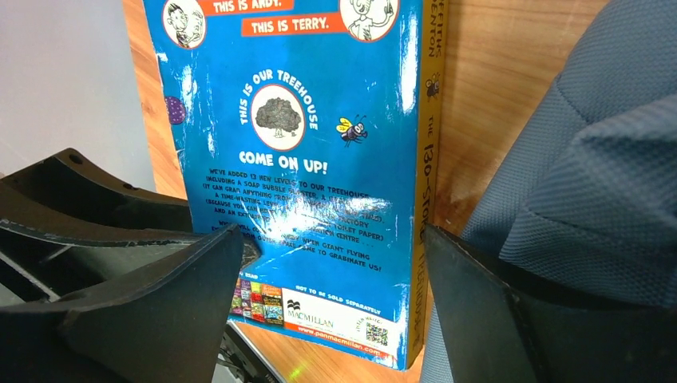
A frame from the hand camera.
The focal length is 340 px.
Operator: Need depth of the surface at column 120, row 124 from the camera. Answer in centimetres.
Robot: roughly 38.7 cm
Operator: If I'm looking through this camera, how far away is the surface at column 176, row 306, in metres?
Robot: roughly 0.068 m
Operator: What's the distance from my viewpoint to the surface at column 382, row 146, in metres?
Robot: roughly 0.132 m
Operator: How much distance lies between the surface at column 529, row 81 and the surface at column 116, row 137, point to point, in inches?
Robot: roughly 16.7 in
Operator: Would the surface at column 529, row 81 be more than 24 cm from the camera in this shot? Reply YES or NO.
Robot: NO
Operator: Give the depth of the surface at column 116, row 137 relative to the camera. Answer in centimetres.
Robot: roughly 39.3 cm
